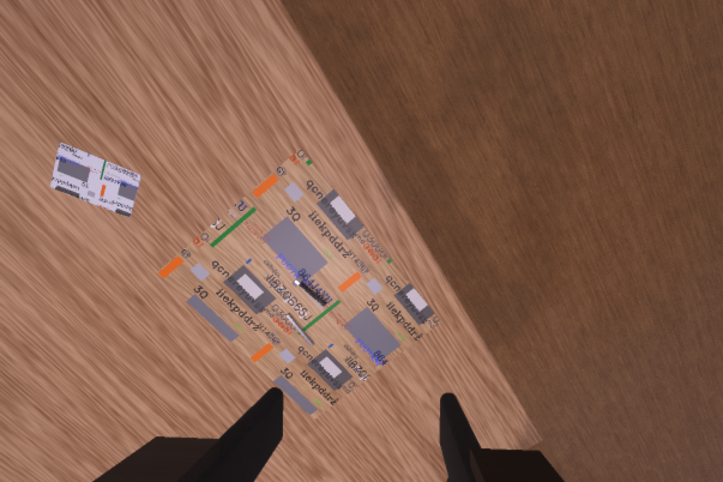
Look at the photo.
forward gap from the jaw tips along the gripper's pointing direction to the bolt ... 250 mm
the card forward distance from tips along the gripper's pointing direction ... 201 mm
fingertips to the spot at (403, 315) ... 287 mm
